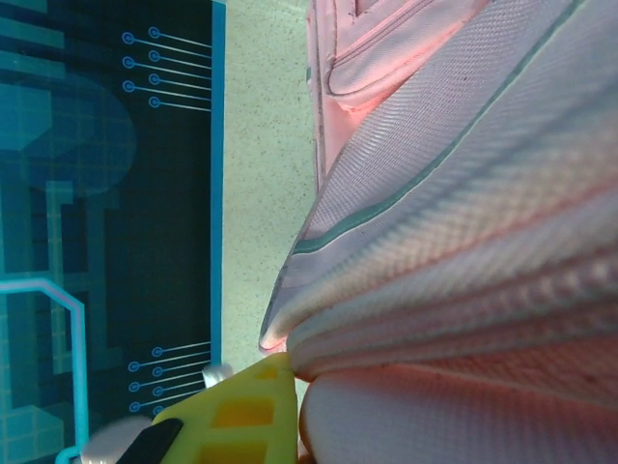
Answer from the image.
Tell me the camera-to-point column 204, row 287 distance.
27.8 inches

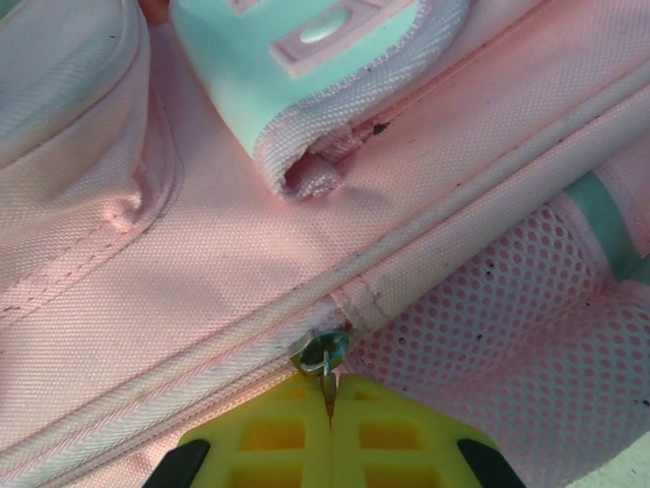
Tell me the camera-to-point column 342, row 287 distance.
3.3 inches

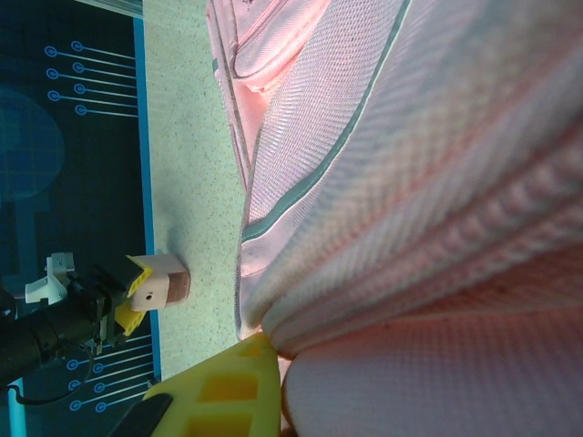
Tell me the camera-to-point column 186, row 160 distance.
19.8 inches

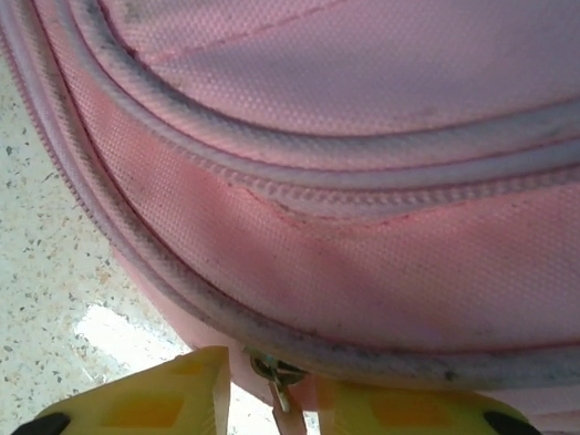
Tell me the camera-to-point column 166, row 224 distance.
3.1 inches

